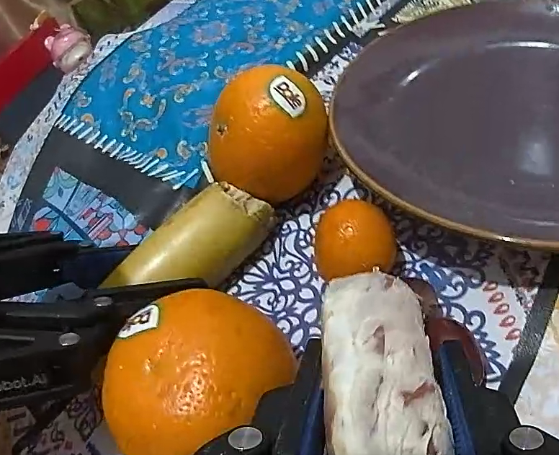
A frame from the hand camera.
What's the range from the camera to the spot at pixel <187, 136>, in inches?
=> 11.2 in
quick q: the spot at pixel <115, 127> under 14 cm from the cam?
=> no
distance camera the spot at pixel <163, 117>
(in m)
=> 0.303 m
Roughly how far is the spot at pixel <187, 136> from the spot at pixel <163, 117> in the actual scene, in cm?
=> 3.5 cm
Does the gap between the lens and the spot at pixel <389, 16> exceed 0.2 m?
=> yes
